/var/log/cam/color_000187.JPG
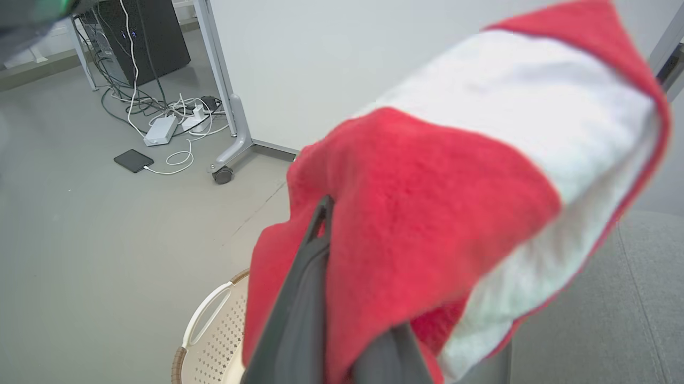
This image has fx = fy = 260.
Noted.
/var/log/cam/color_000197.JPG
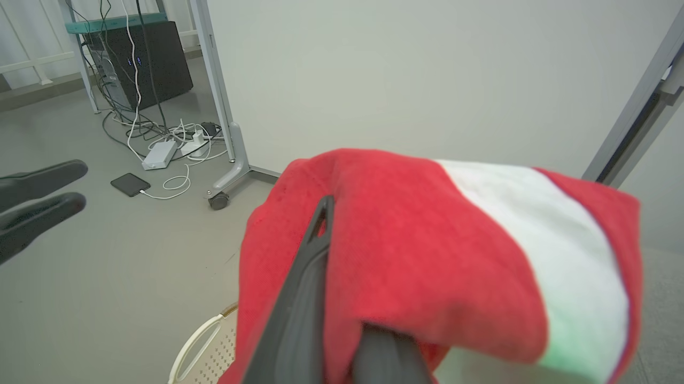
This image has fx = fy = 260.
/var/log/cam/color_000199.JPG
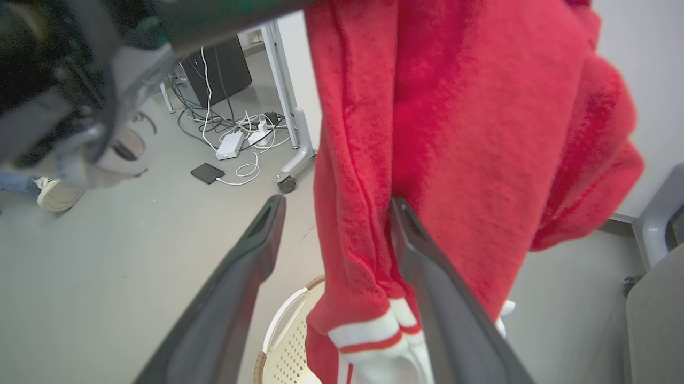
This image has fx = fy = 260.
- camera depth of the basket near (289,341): 42.9 cm
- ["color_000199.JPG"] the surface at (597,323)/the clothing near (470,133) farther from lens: the surface at (597,323)
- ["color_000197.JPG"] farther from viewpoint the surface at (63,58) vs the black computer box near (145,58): the surface at (63,58)
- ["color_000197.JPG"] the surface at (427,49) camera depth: 52.8 cm
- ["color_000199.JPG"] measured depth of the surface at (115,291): 70.8 cm
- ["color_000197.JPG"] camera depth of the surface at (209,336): 43.2 cm
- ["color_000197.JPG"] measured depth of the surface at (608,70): 42.6 cm
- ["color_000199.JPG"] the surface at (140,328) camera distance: 61.0 cm
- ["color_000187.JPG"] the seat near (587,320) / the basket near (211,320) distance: 51.1 cm
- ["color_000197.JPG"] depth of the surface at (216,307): 61.1 cm
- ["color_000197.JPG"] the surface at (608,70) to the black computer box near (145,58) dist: 210.6 cm
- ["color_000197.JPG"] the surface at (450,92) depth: 55.5 cm
